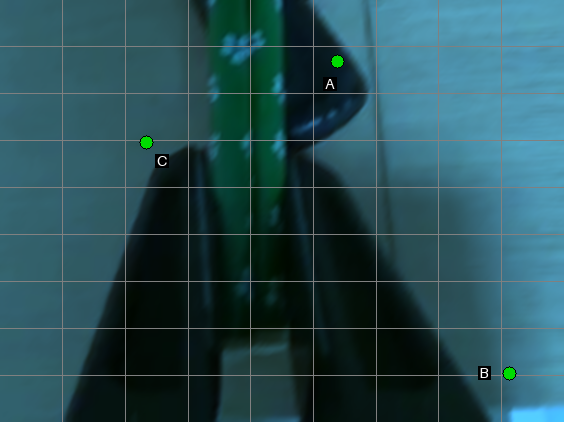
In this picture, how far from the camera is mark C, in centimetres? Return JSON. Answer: {"value_cm": 13.9}
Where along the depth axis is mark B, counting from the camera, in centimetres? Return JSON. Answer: {"value_cm": 13.8}
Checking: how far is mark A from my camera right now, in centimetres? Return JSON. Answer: {"value_cm": 13.5}
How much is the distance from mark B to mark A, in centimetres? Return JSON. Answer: {"value_cm": 6.7}
